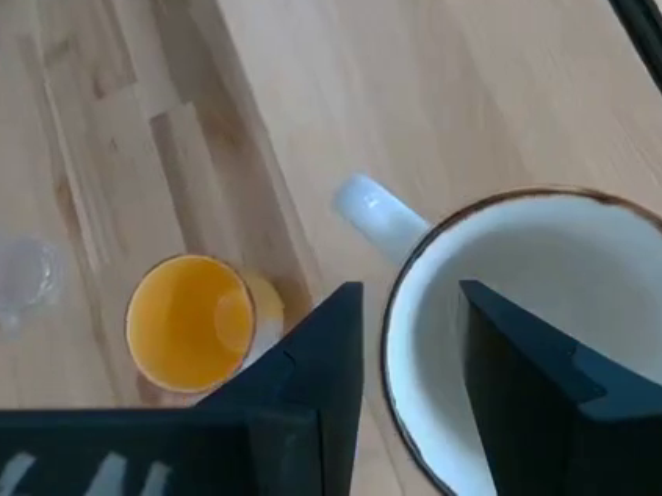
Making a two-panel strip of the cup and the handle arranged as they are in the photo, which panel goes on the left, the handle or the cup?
the cup

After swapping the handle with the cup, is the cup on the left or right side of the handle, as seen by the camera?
right

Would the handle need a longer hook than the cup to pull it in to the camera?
no

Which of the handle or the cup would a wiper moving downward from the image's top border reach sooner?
the handle

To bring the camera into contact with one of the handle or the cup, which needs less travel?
the handle

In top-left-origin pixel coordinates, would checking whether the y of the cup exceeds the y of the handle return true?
yes

